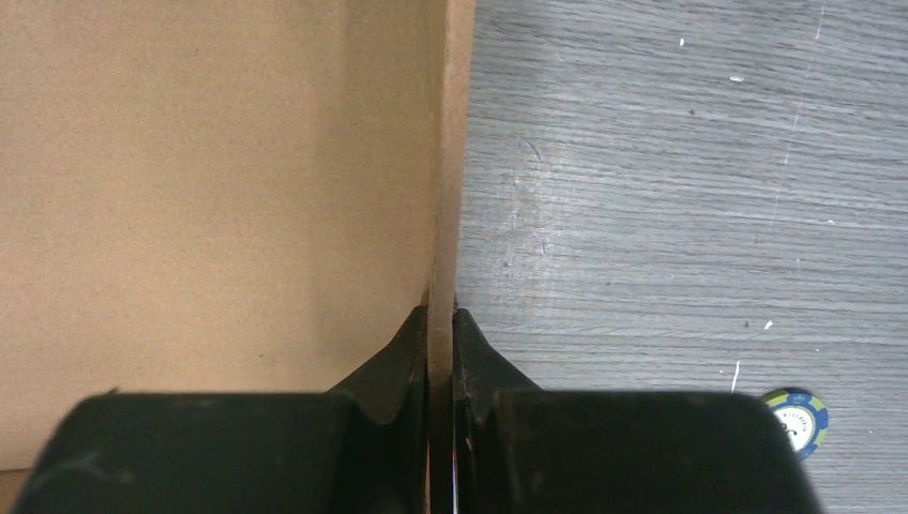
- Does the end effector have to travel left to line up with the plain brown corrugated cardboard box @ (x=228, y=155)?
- yes
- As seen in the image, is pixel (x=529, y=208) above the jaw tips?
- Yes.
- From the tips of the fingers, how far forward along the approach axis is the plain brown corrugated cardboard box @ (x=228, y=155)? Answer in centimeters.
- Approximately 2 cm.
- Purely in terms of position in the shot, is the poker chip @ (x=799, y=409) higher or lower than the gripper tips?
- In the shot, the poker chip @ (x=799, y=409) appears lower than the gripper tips.
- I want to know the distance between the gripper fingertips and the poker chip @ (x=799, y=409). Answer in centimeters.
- Around 15 cm to the poker chip @ (x=799, y=409).
